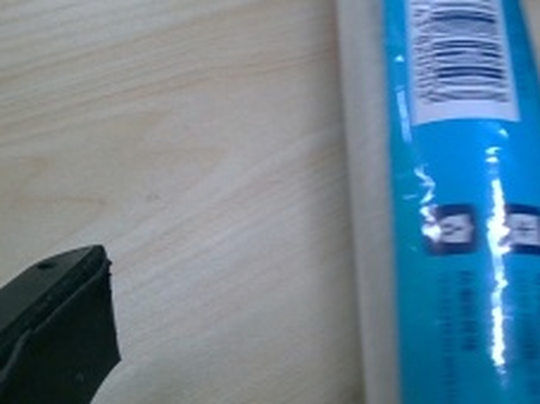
1. Tell me how far into the scene the surface at <124, 383> sits, measured from the camera. Give it in mm. Digits only.
140
2. Where in the image do you see the blue tube, and how far from the camera (in mm)? (Use "missing" if it's out of view.)
<486, 243>, 126 millimeters
